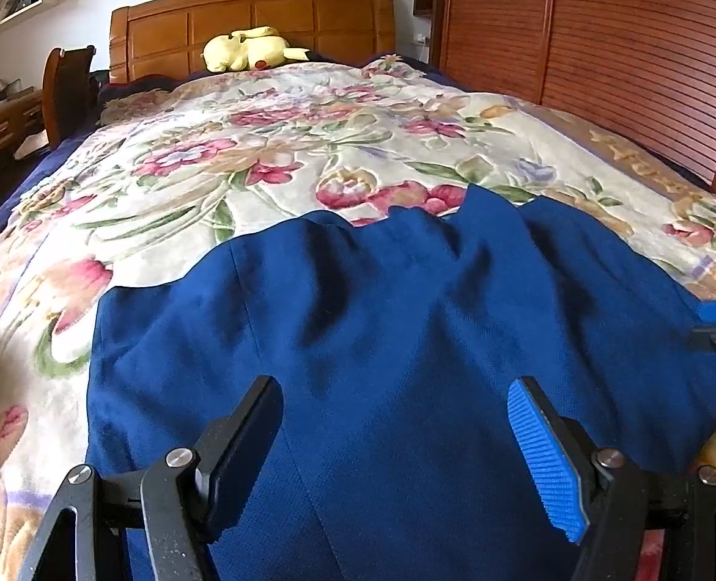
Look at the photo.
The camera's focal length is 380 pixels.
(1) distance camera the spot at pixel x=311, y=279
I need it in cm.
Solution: About 27.3 cm.
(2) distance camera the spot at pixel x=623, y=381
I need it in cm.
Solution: About 19.5 cm.
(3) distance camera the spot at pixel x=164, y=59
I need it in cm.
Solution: About 138.9 cm.
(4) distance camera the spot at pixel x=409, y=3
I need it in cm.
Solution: About 166.9 cm.
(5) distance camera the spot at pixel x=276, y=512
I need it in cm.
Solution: About 14.0 cm.
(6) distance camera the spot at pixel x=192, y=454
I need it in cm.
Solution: About 8.0 cm.
